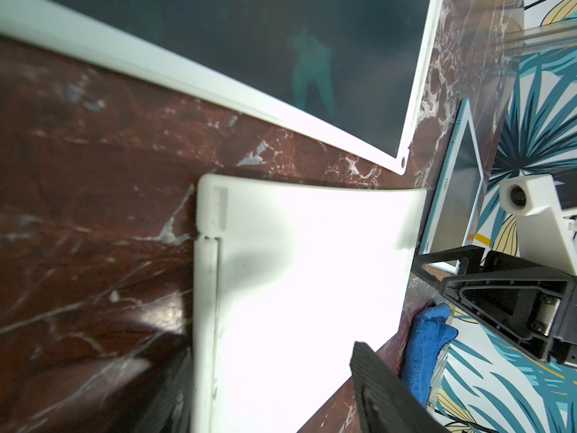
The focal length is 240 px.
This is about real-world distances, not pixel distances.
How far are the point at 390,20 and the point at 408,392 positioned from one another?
0.17 metres

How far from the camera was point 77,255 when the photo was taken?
63mm

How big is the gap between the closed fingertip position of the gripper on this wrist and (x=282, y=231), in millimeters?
47

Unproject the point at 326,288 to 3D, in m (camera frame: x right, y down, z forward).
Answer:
(0.023, 0.042, 0.153)

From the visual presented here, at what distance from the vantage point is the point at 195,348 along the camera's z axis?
0.09 metres

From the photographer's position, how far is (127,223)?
70mm

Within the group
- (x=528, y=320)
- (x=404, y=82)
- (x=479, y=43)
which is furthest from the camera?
(x=479, y=43)

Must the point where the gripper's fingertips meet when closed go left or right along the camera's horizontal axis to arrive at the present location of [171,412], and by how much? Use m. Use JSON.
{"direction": "left", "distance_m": 0.031}

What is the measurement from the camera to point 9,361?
0.186ft

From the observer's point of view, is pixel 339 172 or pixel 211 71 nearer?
pixel 211 71

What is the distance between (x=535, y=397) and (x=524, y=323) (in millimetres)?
650

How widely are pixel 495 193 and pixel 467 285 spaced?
23.09 inches

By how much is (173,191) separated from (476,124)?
45.9cm

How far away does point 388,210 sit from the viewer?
0.20 m

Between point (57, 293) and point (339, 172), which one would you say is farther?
point (339, 172)

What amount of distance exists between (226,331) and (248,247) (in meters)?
0.03

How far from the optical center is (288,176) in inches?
4.59

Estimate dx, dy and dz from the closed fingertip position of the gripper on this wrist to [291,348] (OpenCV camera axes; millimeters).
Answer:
(8, 20, 43)

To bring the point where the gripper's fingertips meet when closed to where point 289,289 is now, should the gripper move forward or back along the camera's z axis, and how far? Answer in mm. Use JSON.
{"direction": "forward", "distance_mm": 30}

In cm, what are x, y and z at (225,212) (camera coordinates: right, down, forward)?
(-2.3, -0.1, 8.9)

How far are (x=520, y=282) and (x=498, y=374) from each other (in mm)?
653

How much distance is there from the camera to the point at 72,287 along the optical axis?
6.3cm

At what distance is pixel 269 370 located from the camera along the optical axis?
4.99 inches

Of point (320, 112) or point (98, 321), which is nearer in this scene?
point (98, 321)

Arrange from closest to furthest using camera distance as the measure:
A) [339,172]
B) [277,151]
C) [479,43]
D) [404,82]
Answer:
[277,151]
[339,172]
[404,82]
[479,43]

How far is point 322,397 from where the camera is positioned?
0.18 m

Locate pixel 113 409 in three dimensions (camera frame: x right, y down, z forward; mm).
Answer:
(-59, 61, 78)
